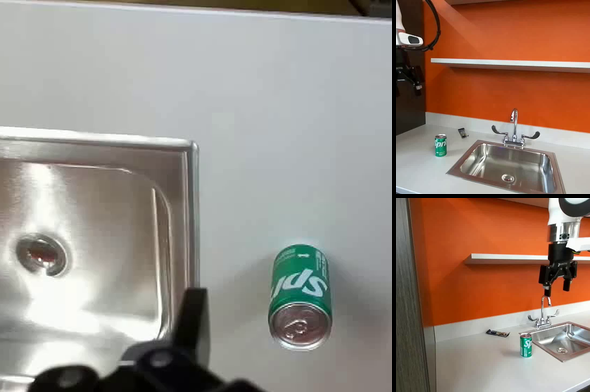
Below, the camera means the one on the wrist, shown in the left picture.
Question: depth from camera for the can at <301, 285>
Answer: 18.8 inches

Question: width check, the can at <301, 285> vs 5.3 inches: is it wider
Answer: No

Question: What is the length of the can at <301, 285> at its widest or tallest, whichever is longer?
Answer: 4.2 inches

